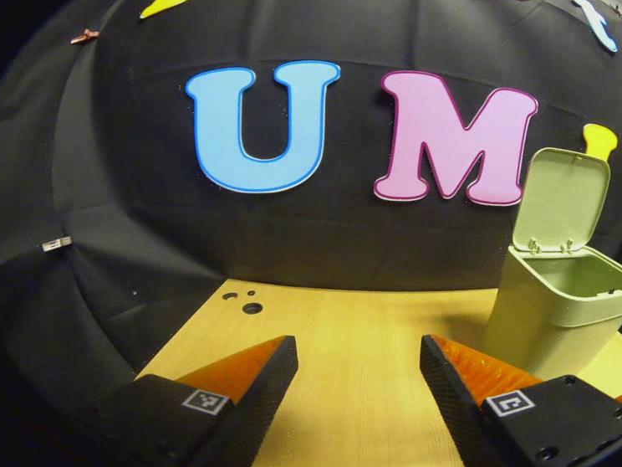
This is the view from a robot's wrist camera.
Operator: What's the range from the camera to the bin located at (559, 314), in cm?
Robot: 18.8
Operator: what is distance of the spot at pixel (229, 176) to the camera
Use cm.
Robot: 53.3
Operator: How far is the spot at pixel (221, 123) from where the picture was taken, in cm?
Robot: 48.1
